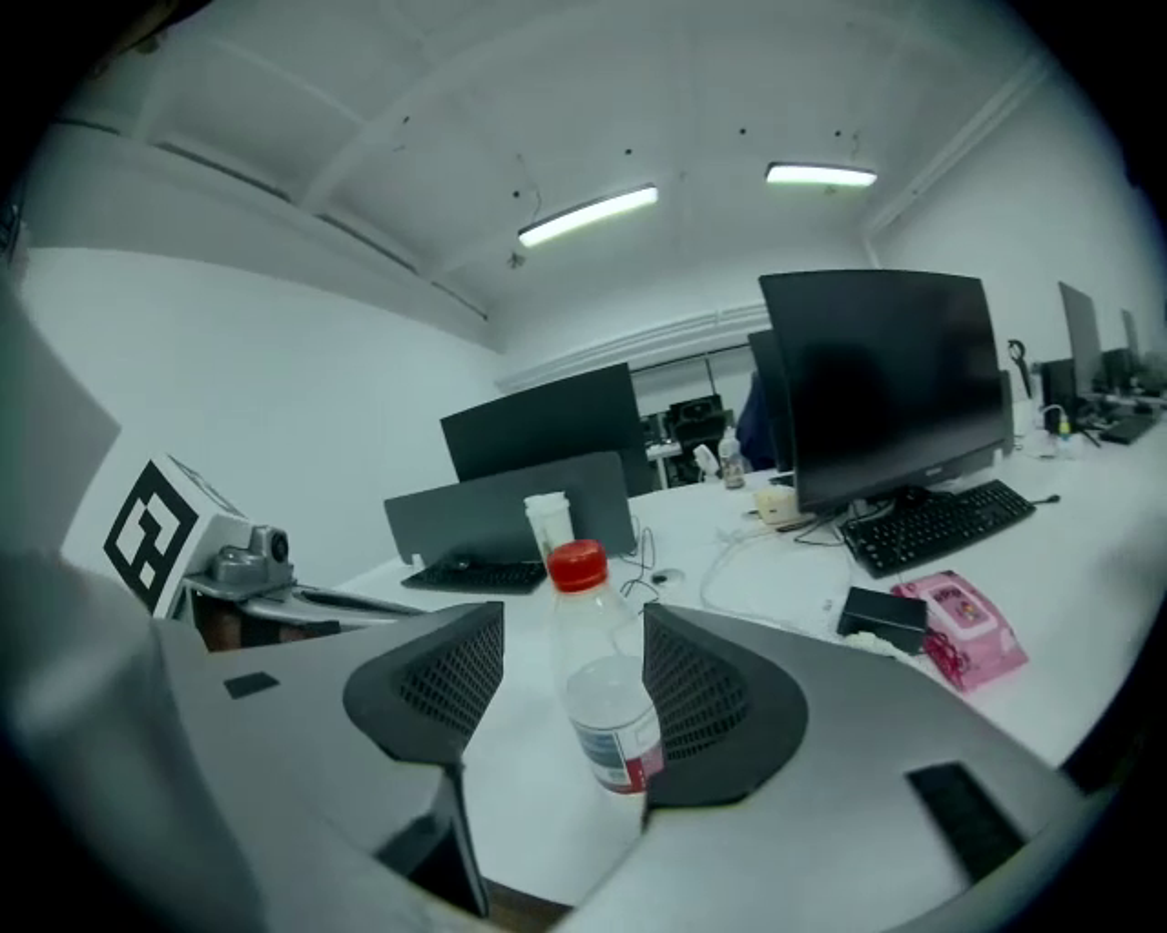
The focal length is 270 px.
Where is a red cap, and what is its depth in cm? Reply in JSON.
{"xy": [577, 565], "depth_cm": 13.3}
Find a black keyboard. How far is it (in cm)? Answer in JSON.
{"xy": [456, 574], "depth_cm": 67.5}
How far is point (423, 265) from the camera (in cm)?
228.2
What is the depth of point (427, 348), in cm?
224.1
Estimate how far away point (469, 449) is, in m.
0.816
